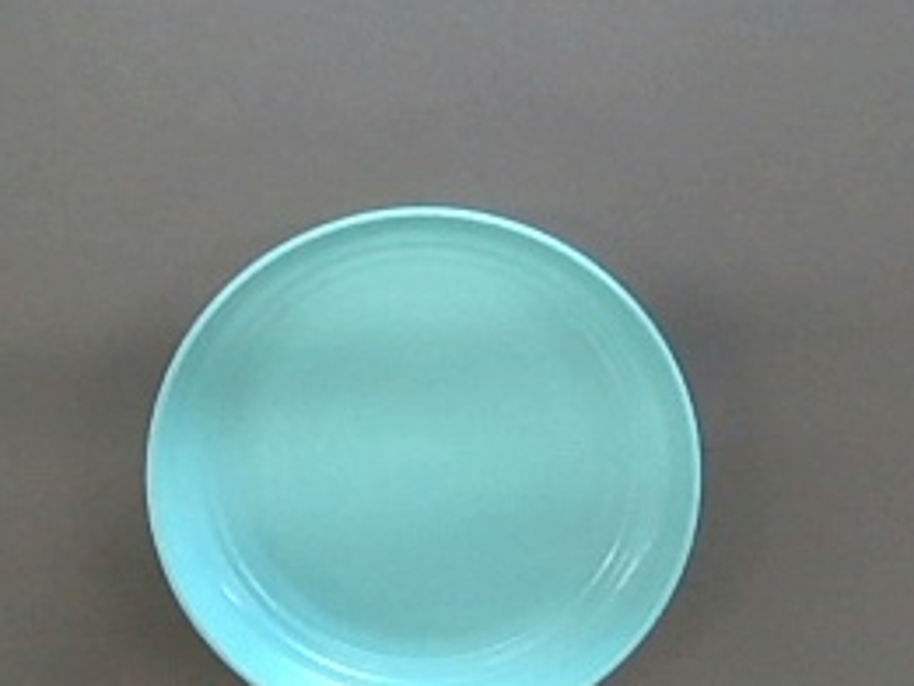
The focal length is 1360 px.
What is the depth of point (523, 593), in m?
0.515
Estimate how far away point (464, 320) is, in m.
0.497
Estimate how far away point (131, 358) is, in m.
0.503
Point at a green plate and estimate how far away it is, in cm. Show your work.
Location: (421, 463)
Edge pixels: (148, 474), (698, 474)
Span in pixels = 698 - 148 = 550 px
Physical span ~ 19.7 cm
Depth = focal length * physical span / span in pixels = 1360 * 19.7 / 550 = 48.7 cm
